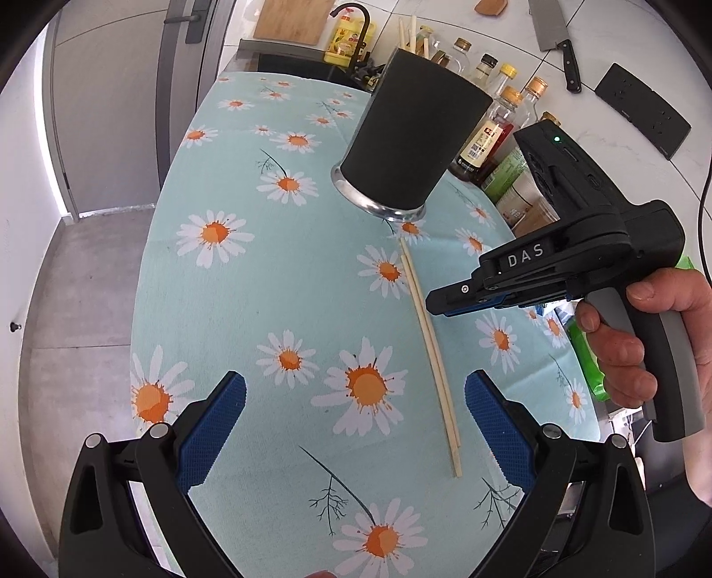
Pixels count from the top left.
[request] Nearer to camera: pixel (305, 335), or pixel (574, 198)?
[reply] pixel (574, 198)
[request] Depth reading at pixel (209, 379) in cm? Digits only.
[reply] 13.9
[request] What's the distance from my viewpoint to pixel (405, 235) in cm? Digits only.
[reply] 27.5
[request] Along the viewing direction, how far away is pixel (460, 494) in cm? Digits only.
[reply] 14.9
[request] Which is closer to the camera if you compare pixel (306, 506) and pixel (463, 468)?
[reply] pixel (306, 506)
